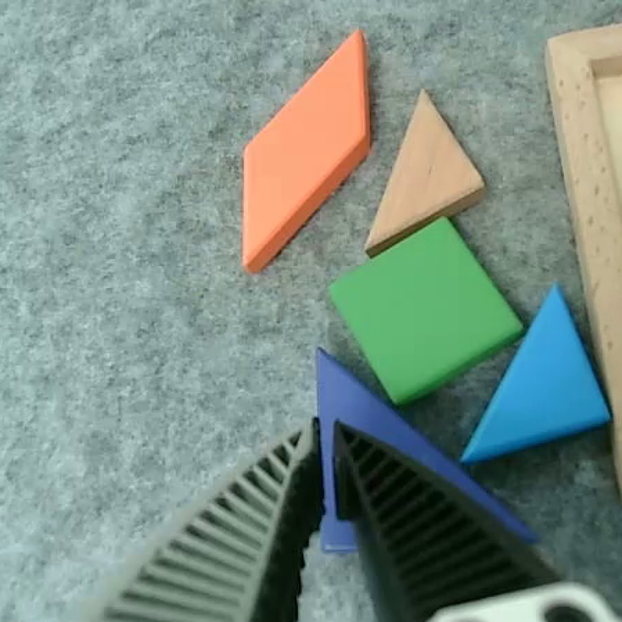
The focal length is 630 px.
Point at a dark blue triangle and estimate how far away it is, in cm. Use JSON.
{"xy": [380, 423], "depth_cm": 13.5}
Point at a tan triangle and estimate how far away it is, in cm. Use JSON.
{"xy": [423, 179], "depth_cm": 16.2}
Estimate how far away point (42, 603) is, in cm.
15.3
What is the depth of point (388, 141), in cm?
17.4
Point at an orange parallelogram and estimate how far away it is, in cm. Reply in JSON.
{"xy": [305, 147], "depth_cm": 17.0}
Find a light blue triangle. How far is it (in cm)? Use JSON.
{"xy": [543, 376], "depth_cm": 13.7}
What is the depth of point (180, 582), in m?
0.08
